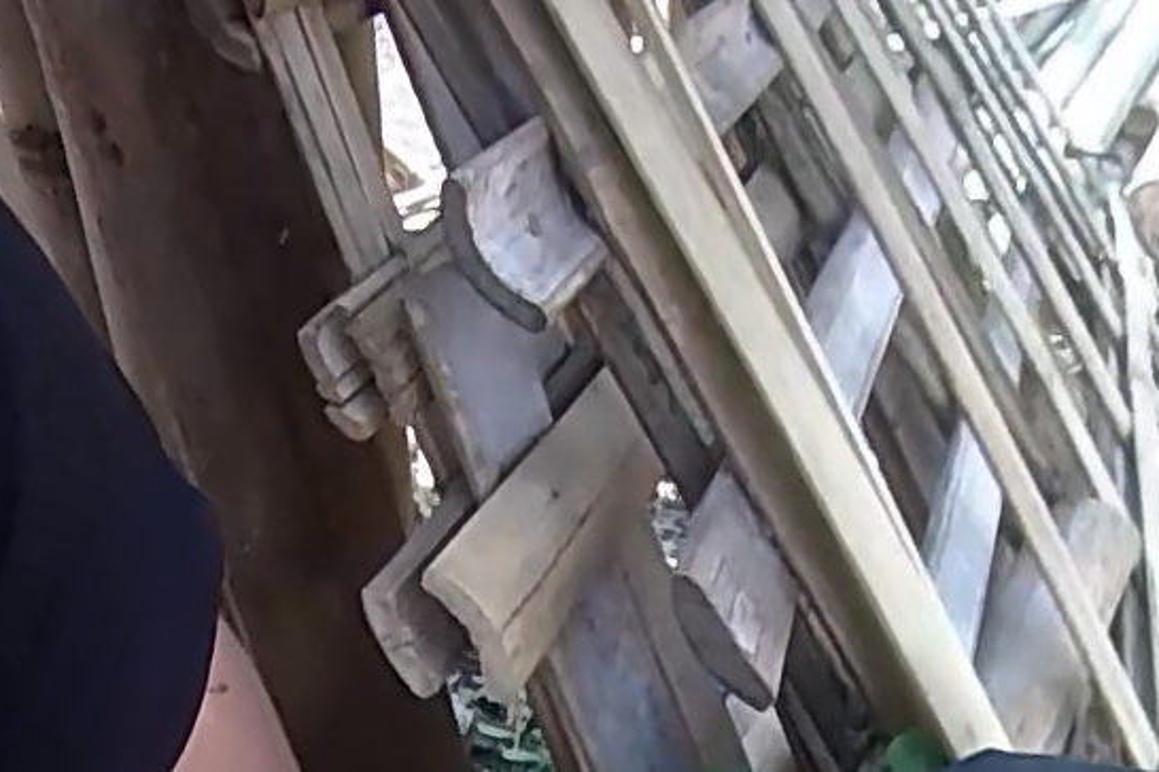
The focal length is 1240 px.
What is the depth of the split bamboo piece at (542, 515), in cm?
42.4
